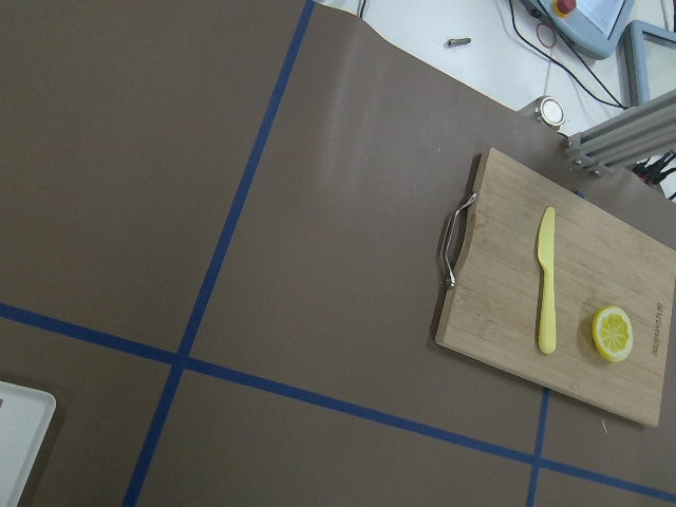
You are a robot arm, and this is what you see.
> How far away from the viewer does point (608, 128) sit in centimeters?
About 58.0 cm
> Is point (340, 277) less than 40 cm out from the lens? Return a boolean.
False
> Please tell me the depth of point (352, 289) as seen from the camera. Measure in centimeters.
About 49.2 cm
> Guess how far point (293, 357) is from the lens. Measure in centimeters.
About 45.8 cm
